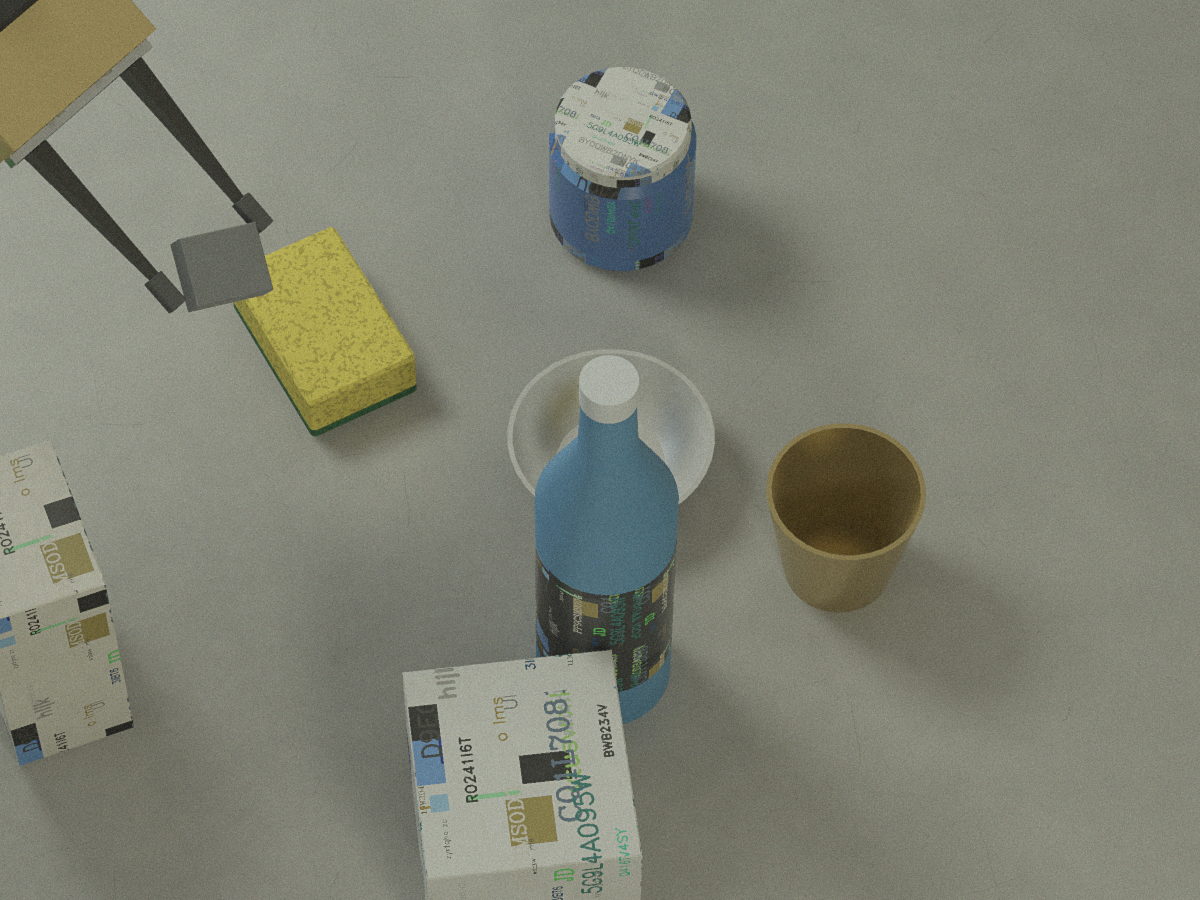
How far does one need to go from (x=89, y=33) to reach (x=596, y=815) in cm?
48.5

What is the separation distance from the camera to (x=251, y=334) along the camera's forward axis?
7.615 feet

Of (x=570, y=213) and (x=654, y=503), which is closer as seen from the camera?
(x=654, y=503)

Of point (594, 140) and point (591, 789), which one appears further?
point (594, 140)

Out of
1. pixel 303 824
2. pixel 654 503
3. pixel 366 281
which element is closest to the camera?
pixel 654 503

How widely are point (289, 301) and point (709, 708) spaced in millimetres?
351

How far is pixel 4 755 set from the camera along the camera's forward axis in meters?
2.177

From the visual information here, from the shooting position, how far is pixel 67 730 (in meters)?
2.161

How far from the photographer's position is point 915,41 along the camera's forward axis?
8.024 ft

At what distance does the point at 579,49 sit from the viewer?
2.440 meters

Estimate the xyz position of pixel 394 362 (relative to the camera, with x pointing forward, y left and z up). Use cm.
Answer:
(227.2, 12.0, 5.1)

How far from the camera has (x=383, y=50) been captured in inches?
95.99

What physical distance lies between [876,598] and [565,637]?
213mm

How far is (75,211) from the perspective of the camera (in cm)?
237.2

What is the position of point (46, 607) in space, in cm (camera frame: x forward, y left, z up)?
(204.5, 29.0, -8.3)

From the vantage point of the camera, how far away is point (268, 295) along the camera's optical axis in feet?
7.533

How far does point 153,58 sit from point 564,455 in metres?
0.544
